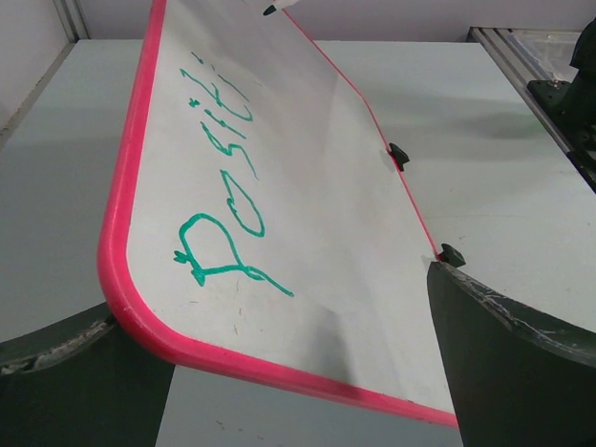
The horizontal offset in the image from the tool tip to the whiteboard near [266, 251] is 1.6cm to the left.
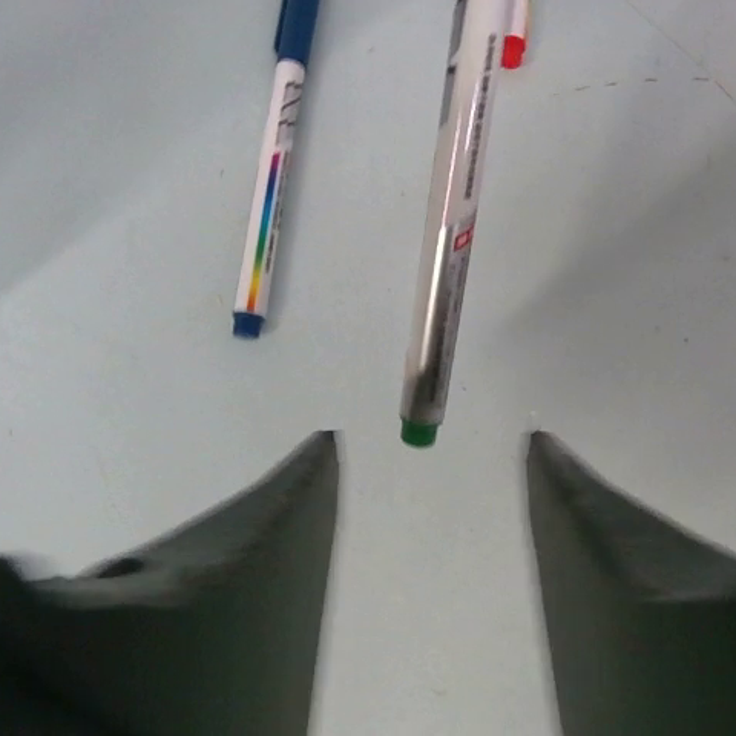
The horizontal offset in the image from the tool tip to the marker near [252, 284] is 6.0cm to the left.
